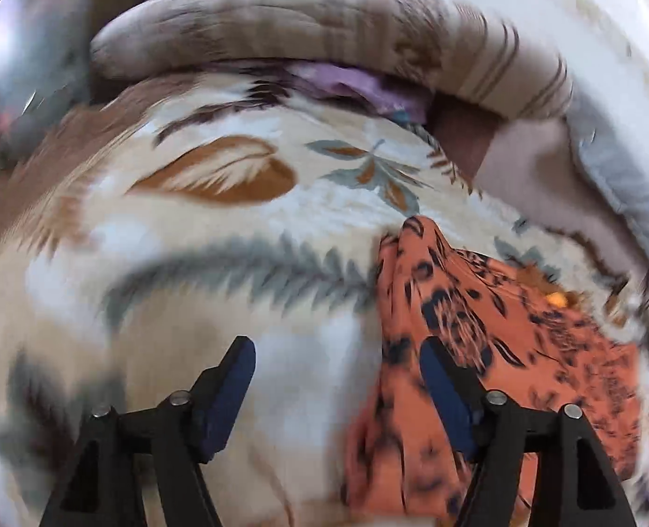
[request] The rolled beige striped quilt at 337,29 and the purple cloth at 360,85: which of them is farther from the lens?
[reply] The purple cloth
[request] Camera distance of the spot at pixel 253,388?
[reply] 16.3 cm
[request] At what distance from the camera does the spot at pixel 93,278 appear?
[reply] 16.7 cm
